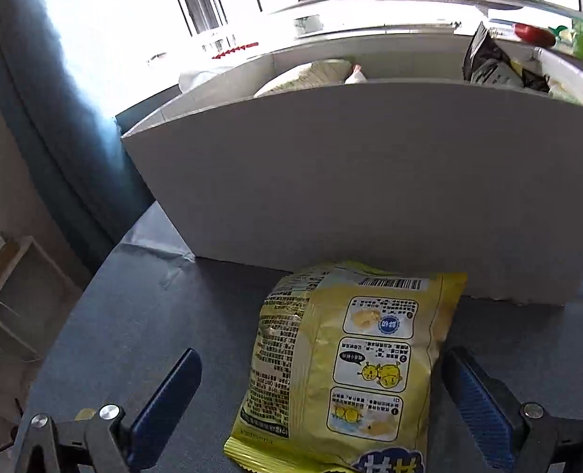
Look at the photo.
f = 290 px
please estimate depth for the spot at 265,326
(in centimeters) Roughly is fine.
About 12 centimeters.
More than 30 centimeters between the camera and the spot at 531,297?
No.
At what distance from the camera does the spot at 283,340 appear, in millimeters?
About 106 millimeters.
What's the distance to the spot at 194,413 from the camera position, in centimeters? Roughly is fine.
About 14 centimeters.
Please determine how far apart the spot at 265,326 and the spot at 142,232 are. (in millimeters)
About 258 millimeters.
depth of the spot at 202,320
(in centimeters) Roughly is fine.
About 19 centimeters.
